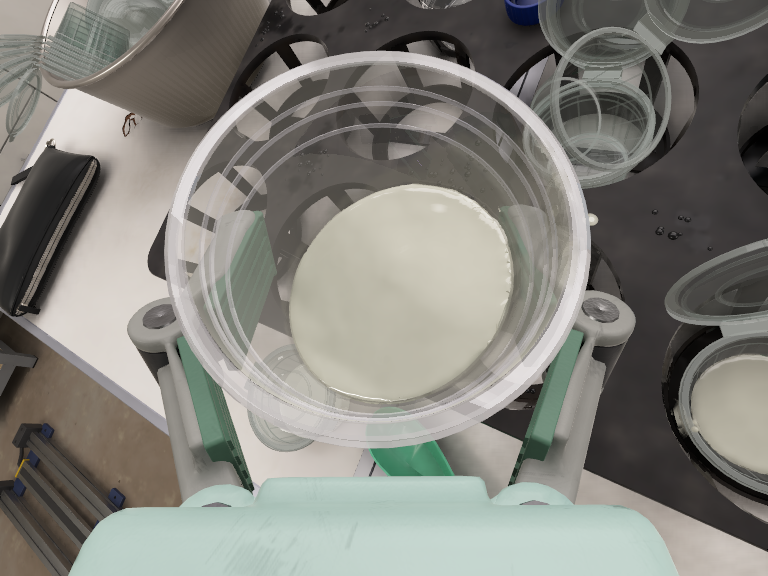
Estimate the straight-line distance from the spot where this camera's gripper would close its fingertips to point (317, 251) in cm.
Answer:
2.5

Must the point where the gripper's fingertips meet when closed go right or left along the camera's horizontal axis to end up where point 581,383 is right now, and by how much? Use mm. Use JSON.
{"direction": "right", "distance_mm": 39}

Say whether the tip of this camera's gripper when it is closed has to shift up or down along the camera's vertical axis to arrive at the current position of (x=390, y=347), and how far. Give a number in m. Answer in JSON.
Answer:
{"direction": "down", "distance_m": 0.027}

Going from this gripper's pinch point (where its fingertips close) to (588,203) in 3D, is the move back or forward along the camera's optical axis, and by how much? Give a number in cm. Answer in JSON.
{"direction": "forward", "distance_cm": 5.9}

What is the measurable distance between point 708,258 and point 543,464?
0.462 feet

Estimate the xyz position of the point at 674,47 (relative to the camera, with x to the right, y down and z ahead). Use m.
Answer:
(0.134, -0.111, 0.201)

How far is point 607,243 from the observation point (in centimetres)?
18.7

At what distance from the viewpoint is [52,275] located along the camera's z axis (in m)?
0.454

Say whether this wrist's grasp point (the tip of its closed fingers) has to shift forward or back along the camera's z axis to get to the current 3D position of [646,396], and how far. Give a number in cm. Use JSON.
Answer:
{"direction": "forward", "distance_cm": 2.9}

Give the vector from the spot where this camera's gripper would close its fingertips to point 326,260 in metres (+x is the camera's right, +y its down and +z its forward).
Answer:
(-0.018, 0.001, 0.009)

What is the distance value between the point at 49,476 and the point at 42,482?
0.113 ft

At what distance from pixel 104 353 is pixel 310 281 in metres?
0.328

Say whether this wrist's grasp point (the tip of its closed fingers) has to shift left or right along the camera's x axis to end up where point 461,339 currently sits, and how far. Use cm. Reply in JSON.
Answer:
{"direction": "right", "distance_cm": 2.1}

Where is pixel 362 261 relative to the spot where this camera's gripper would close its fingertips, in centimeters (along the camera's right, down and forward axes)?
(-0.6, 0.2, 0.3)

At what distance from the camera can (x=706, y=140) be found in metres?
0.183

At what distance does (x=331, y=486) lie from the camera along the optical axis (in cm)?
6.1

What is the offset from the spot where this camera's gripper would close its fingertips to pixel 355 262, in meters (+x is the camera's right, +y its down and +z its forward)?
(-0.008, 0.002, 0.004)

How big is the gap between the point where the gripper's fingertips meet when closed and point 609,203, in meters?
0.117

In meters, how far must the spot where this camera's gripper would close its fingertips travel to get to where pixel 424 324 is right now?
0.027

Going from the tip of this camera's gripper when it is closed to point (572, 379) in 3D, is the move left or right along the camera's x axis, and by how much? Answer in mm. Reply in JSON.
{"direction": "right", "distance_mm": 37}
